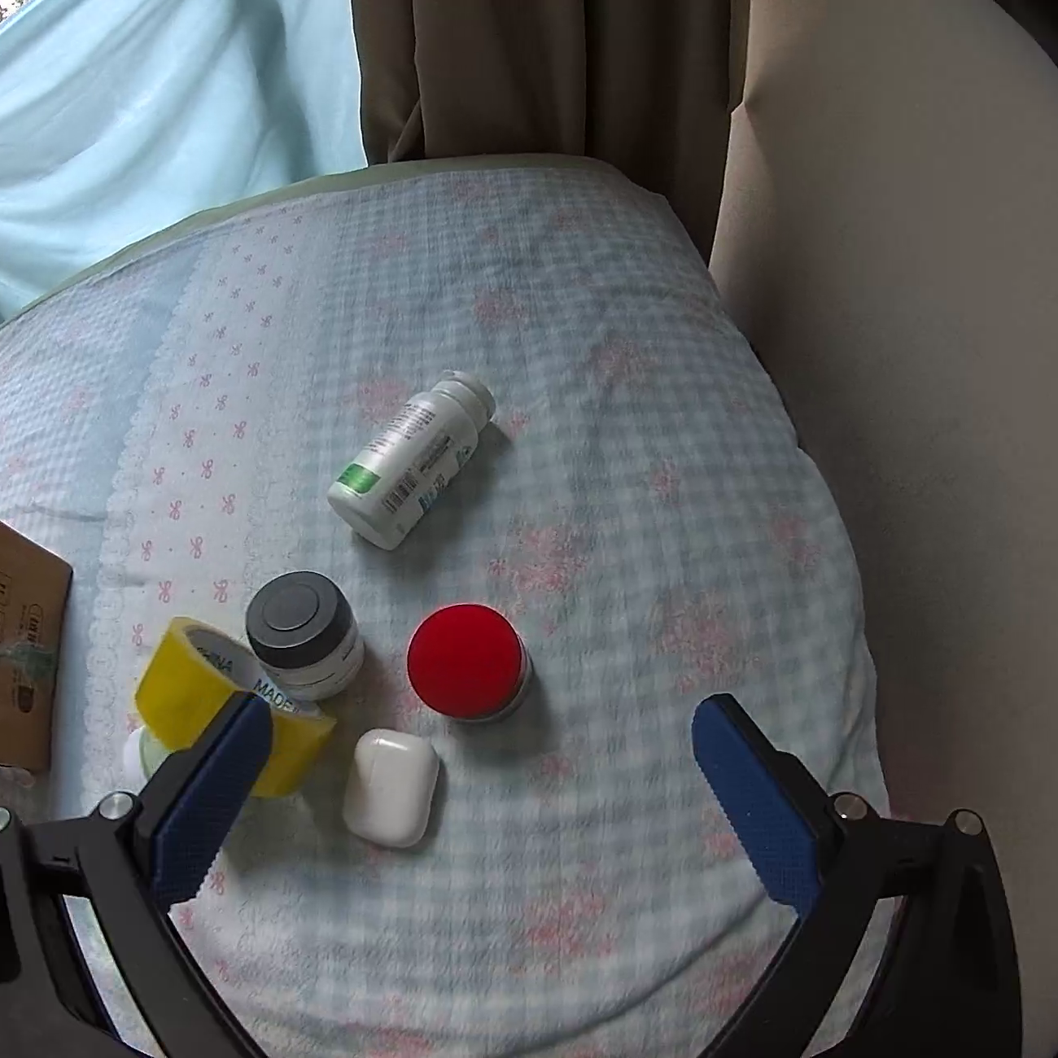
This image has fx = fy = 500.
Input: how wide would u say the red-lidded round jar at column 466, row 659 is
Use cm. Round it.
Output: 6 cm
Input: In three-dimensional space, how far apart are the red-lidded round jar at column 466, row 659 and the black-lidded white jar at column 303, row 633 in cm? Round it.
Output: 8 cm
Input: Of the two, the small white bottle and the black-lidded white jar at column 303, row 633, which is closest to the camera?
Output: the black-lidded white jar
